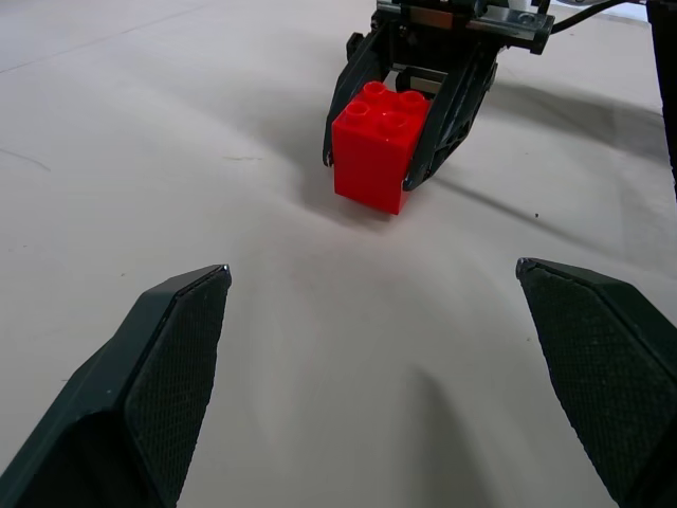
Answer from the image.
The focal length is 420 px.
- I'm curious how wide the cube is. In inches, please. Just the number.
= 1.2
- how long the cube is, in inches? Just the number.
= 1.9
